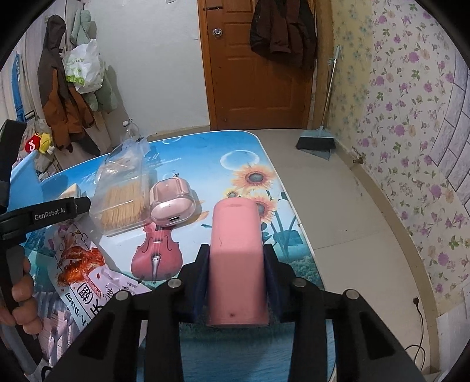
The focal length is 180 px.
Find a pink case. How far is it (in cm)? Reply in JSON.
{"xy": [236, 256], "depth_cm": 9.9}
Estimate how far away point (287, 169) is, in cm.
113.3
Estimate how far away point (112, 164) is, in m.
0.207
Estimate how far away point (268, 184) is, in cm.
19.2
